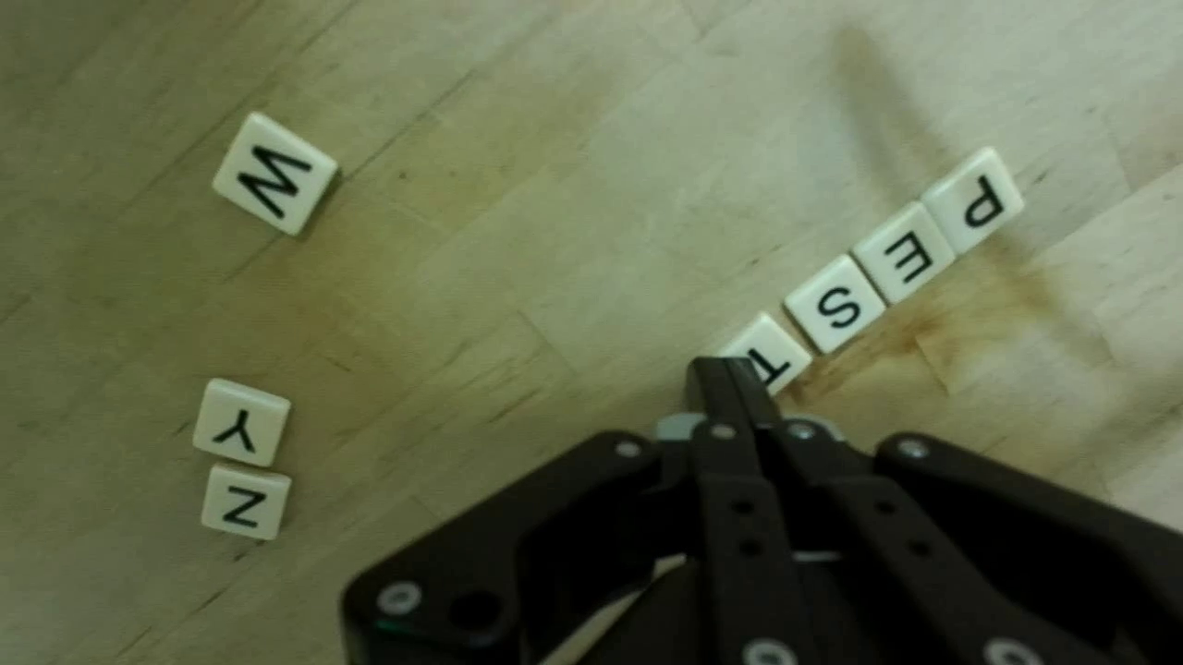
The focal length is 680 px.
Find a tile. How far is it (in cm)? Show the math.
Location: (273, 176)
Edge pixels: (251, 212), (296, 136)
Apparent span = sqrt((296 - 251)^2 + (212 - 136)^2) = 88 px
Actual span ≈ 1.9 cm
Depth = focal length * actual span / apparent span = 680 * 1.9 / 88 = 14.7 cm
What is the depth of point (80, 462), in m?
0.167
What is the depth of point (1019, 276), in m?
0.171
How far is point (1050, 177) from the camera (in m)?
0.161
